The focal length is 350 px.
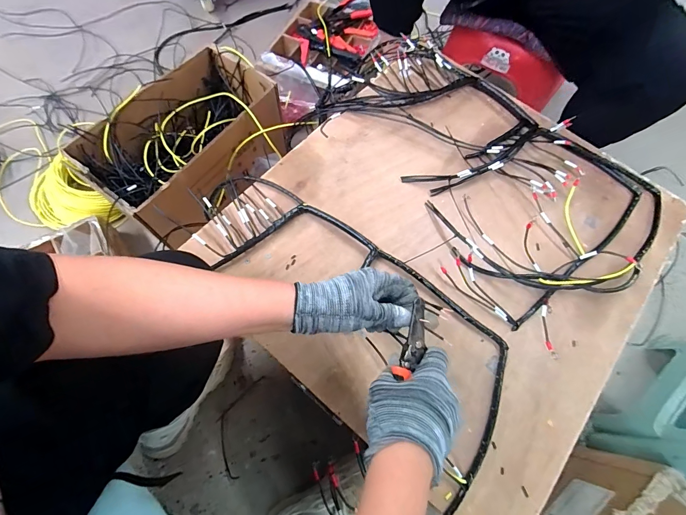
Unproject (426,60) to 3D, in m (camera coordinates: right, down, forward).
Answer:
(0.169, -0.397, 0.700)

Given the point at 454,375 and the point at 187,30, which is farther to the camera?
the point at 187,30

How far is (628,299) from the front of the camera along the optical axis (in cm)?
53.1

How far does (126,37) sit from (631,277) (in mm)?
1414

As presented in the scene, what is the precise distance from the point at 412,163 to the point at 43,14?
128.6 centimetres

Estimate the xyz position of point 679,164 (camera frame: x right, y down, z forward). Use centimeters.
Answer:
(94.0, -25.9, 97.3)

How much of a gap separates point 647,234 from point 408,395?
1.779ft

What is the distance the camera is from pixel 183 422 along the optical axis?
0.65 m

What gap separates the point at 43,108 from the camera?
0.96m

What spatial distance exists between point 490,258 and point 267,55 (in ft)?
2.63

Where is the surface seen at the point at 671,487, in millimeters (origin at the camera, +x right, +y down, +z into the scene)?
(457, 321, 485)

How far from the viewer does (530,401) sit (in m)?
0.48

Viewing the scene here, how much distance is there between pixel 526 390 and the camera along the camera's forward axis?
0.48 meters

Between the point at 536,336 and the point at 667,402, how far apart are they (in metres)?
0.36

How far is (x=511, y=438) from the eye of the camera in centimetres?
46.0

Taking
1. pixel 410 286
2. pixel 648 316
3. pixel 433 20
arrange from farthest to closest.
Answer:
pixel 433 20 → pixel 648 316 → pixel 410 286

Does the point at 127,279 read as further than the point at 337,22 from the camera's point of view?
No

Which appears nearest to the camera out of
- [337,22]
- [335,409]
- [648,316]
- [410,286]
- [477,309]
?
[410,286]

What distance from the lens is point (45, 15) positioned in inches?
42.42

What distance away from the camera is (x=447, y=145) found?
62.2cm

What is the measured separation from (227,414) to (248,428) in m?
0.05

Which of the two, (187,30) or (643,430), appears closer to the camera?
(643,430)

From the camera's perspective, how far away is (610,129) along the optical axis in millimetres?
642
